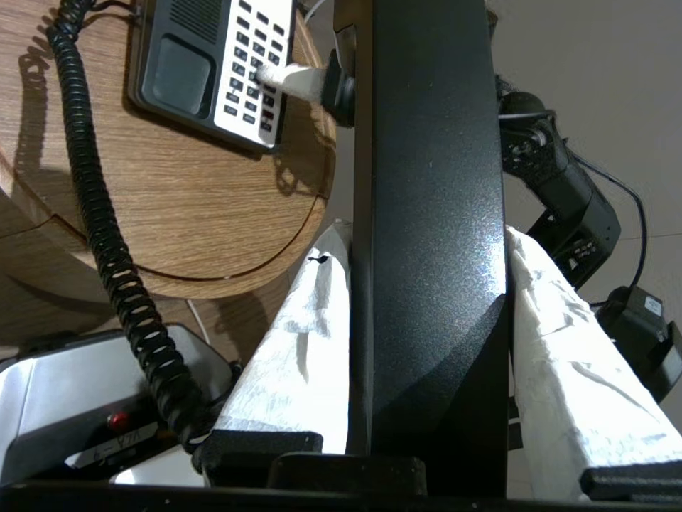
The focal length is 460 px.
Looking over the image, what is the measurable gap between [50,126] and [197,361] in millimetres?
556

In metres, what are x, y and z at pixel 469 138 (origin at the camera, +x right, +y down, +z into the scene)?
(0.032, -0.029, 0.111)

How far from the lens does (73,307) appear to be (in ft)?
3.064

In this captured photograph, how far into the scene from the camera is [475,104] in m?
0.113

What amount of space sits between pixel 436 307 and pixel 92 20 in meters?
0.430

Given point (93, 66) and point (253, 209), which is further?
point (253, 209)

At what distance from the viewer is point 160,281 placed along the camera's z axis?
0.425 m

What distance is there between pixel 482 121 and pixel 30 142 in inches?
14.29

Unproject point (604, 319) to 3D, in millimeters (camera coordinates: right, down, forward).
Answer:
(156, 38, 257)

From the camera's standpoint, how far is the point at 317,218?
591 millimetres

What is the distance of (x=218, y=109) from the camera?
45.1cm

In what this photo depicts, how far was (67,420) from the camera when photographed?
667 mm

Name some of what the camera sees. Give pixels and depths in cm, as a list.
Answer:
- phone handset [428,214]: 10.6 cm

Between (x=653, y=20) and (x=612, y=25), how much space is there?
2.58 inches

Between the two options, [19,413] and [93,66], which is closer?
[93,66]

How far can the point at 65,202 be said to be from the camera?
1.225 feet

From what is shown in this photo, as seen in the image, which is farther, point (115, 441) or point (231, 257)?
point (115, 441)

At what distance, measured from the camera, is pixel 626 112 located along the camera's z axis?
0.791 m
